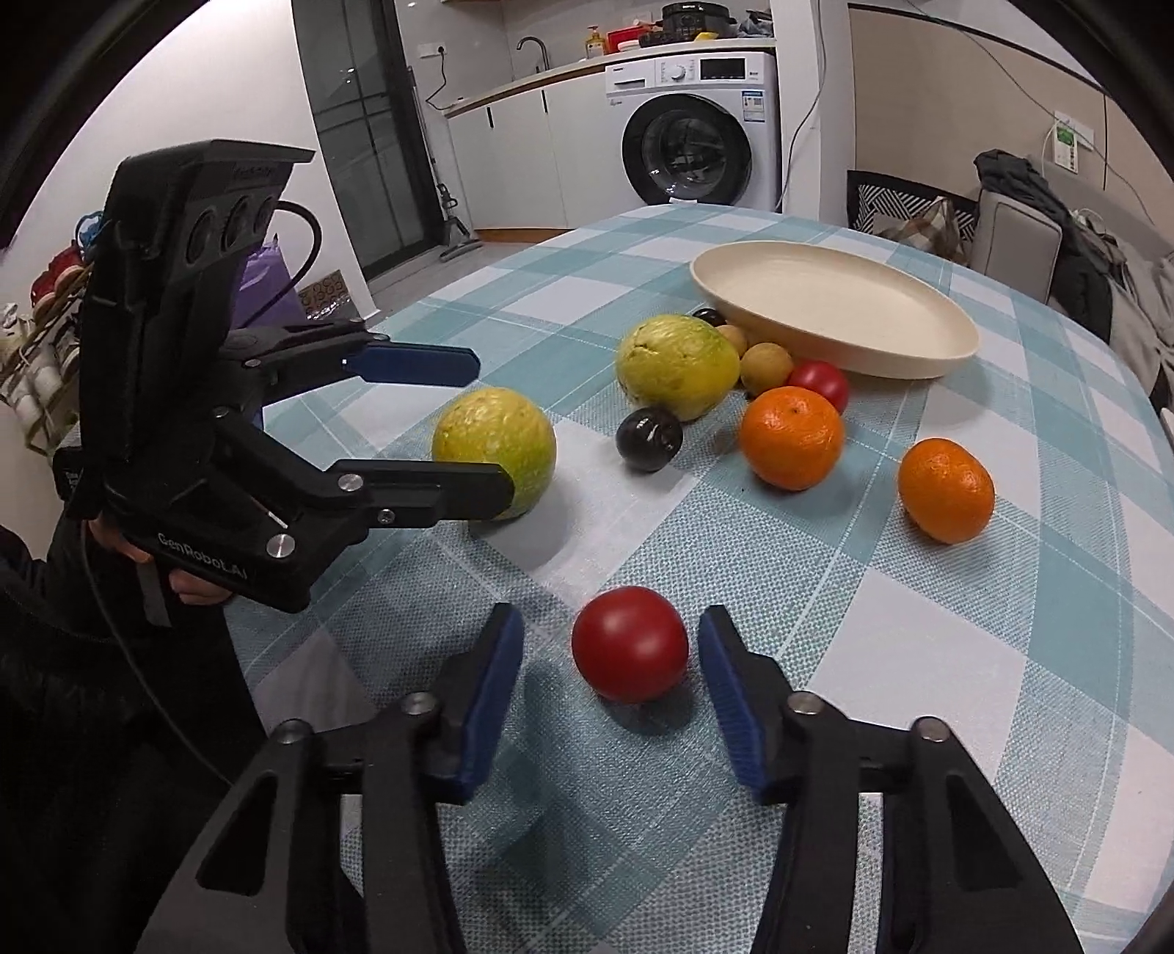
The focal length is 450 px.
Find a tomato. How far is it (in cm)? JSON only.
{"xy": [629, 643], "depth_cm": 11.0}
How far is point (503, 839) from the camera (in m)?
0.10
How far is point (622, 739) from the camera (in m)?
0.12
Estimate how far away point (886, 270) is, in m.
0.29
